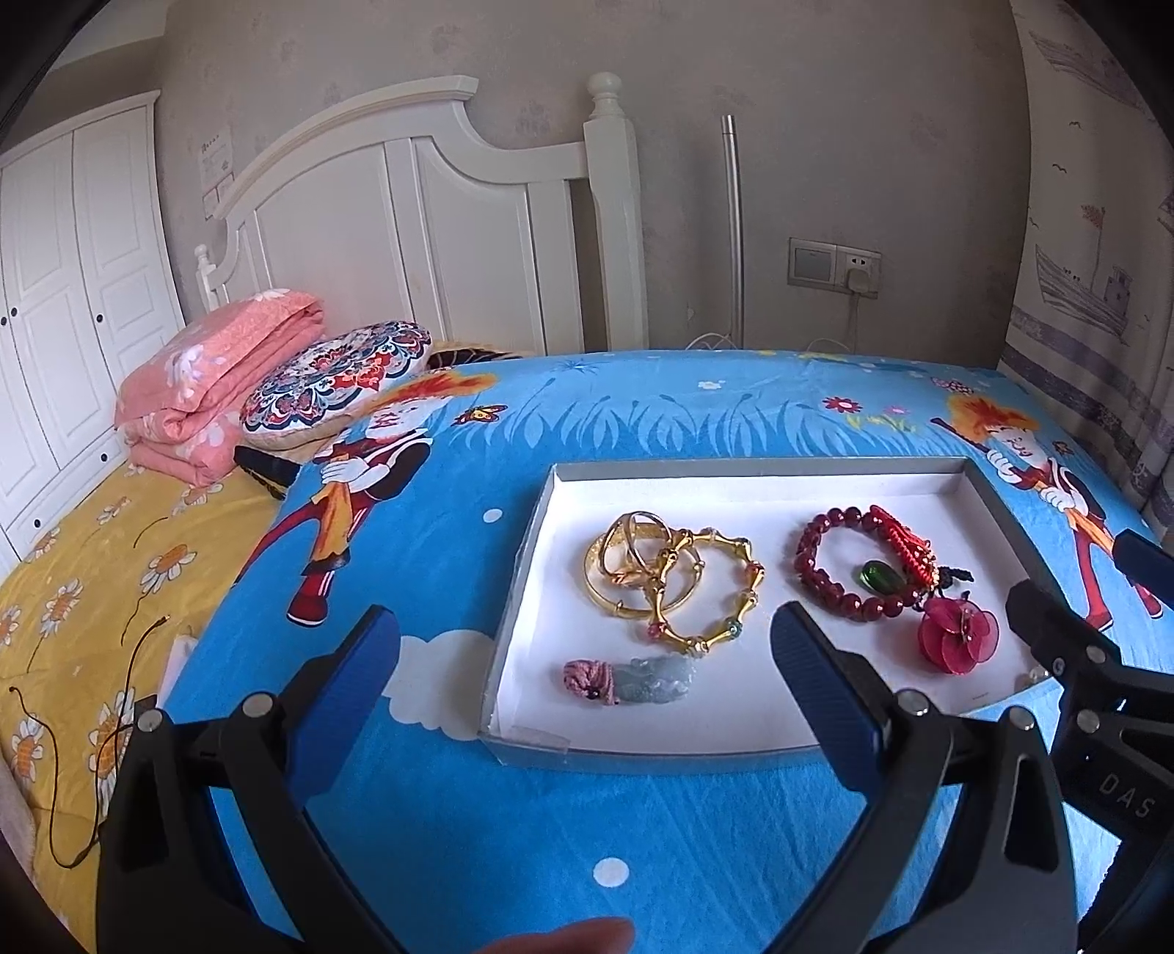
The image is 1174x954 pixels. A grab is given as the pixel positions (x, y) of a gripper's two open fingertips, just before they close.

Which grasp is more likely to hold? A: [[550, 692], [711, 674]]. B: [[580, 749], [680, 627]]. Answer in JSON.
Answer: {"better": "A", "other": "blocked"}

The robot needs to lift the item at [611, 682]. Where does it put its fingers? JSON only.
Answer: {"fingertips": [[607, 648], [647, 735]]}

